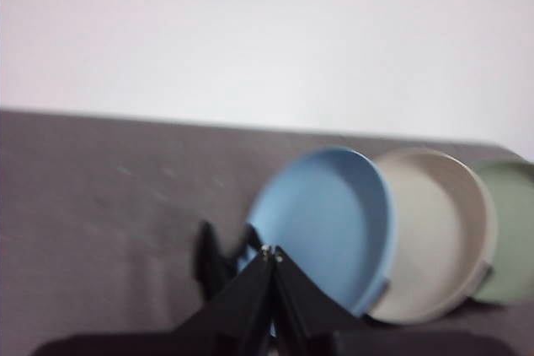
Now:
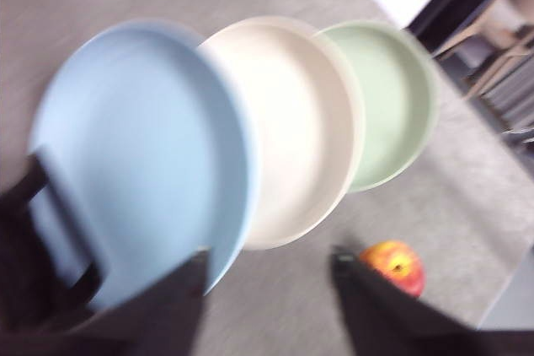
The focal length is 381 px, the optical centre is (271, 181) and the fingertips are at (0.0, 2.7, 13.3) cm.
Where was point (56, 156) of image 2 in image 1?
[262, 230]
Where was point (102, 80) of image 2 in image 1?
[296, 185]
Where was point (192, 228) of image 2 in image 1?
[343, 278]
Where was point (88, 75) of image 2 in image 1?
[287, 182]
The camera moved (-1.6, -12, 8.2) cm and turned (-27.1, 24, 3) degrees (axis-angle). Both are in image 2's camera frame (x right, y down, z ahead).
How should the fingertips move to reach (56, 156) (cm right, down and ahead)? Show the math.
Same point in image 1: (262, 230)
Lens distortion: small
Corrected for the turn = (262, 230) rotated by (27.1, -24, -3) degrees = (79, 42)
Parallax in y = 42 - 156 = -114 px
Pixels from centre = 42 - 181 = -139 px
Depth = (focal length * move down - pixels from centre * move ahead) / parallax = (381 * (-12) - (-139) * 8.2) / (-114) = (-4572 - (-1139.8)) / (-114) = -3432.2 / (-114) = 30.1 cm
Right of the camera ≈ -16.8 cm
Down from the camera ≈ -2.0 cm
From the fingertips = (right, down, depth) - fingertips = (-16.8, -2.0, 30.1) - (0.0, 2.7, 13.3) = (-16.8, -4.7, 16.8) cm
Would closing now pinch that exact spot? no
